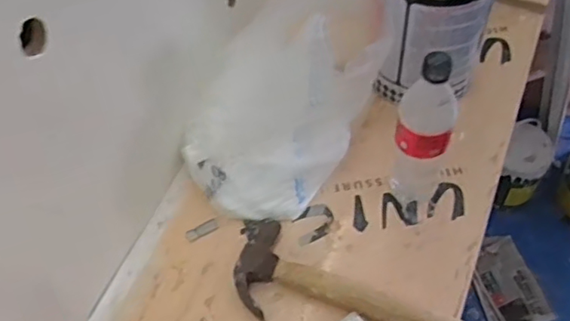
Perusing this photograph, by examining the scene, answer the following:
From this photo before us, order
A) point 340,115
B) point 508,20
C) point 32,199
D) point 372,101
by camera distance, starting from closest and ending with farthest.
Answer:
1. point 32,199
2. point 340,115
3. point 372,101
4. point 508,20

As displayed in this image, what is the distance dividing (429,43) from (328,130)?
0.573ft

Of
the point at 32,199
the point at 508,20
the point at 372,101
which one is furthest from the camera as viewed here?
the point at 508,20

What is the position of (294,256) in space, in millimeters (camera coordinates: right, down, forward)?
(14, 123, 749)

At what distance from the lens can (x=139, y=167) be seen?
0.774m

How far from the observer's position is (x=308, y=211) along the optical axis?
786mm

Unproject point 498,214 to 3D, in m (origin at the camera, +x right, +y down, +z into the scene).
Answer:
(0.689, 0.176, 1.860)

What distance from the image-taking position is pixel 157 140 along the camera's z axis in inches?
31.05

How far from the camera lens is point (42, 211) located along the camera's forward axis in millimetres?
658

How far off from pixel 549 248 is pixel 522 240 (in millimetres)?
87

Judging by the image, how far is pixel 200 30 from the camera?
31.34 inches

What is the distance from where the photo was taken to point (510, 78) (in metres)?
0.879

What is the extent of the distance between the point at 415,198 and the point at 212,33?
0.350 m

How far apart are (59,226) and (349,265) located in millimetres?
343

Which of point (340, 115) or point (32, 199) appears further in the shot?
point (340, 115)

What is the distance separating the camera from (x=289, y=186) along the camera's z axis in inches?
30.47

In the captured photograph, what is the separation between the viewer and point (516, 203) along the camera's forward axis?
174.3 centimetres

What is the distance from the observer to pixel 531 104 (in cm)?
163.5

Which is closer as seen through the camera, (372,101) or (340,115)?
(340,115)

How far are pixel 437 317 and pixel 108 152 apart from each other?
1.429ft

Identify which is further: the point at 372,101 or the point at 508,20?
the point at 508,20

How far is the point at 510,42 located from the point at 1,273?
0.774 meters

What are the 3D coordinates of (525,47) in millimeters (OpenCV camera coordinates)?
(371, -171, 913)
